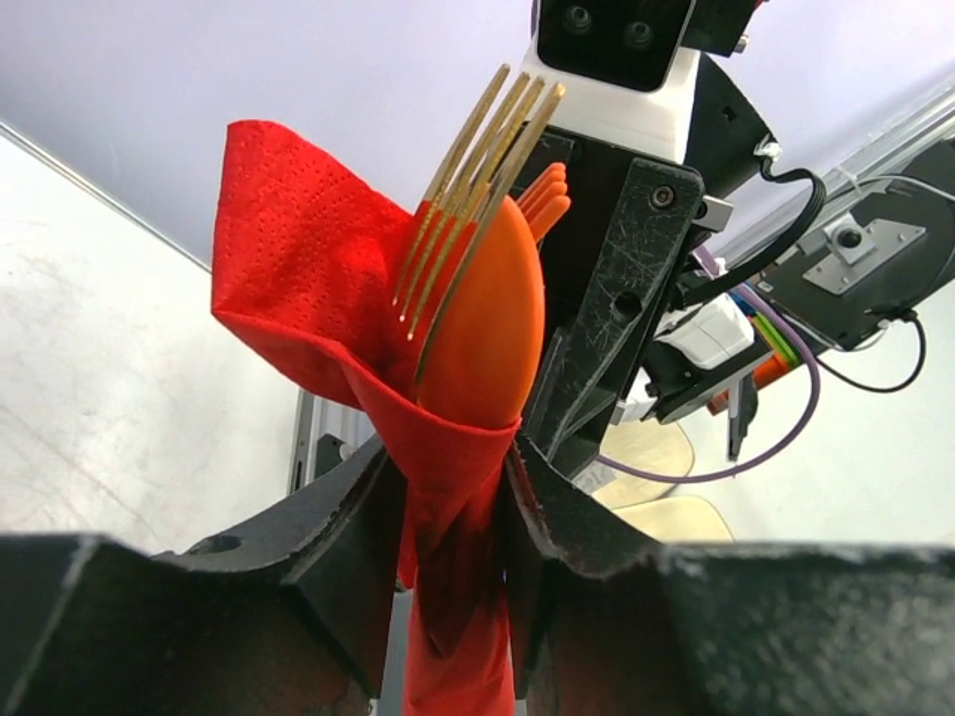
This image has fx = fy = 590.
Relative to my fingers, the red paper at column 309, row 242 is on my left.
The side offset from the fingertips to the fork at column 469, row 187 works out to 4 millimetres right.
